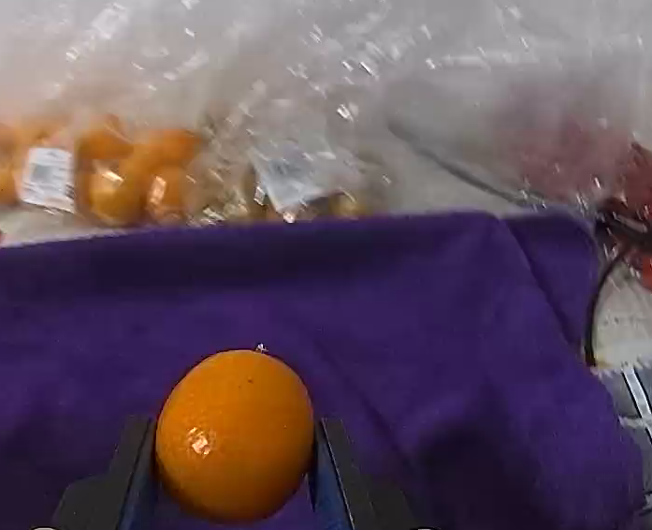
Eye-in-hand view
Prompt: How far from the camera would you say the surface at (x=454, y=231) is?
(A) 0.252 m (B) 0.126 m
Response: A

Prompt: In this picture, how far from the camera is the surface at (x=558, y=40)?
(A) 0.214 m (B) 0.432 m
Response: A

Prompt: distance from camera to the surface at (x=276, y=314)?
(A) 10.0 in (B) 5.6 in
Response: A

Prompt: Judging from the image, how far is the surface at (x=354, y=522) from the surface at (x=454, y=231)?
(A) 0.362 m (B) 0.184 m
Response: B

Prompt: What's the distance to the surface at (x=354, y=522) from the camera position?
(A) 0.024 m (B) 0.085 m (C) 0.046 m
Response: B

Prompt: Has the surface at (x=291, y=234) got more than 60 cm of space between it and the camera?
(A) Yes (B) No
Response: B

